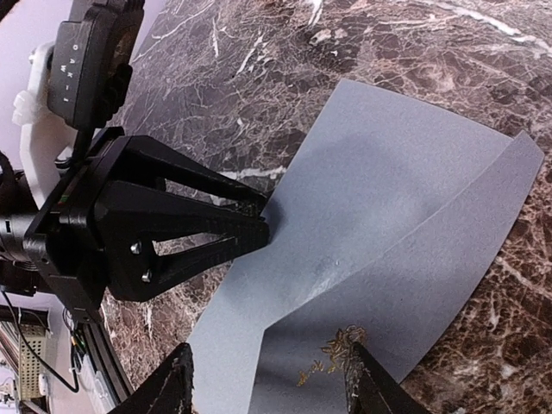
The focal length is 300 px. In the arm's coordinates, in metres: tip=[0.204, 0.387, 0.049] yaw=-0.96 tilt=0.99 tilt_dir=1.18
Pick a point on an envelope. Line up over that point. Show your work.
Envelope: pixel (392, 211)
Where the gripper would land: (321, 345)
Error right in the picture ≈ 0.037 m
Error up in the picture ≈ 0.055 m
Picture right, in the arm's axes = (cos(yaw), sin(yaw)) = (cos(-0.96), sin(-0.96)) = (0.574, -0.819)
Picture up, in the arm's axes = (-sin(yaw), cos(yaw)) = (0.819, 0.574)
Move = error right × picture right + error up × picture up = 0.037 × (0.574, -0.819) + 0.055 × (0.819, 0.574) = (0.066, 0.001) m
New position = tip + move = (0.204, 0.387) + (0.066, 0.001) = (0.270, 0.388) m
Length of the move = √(0.066² + 0.001²) = 0.066 m
Lined up before the move (within 0.02 m)? 0.066 ≥ 0.02, so no
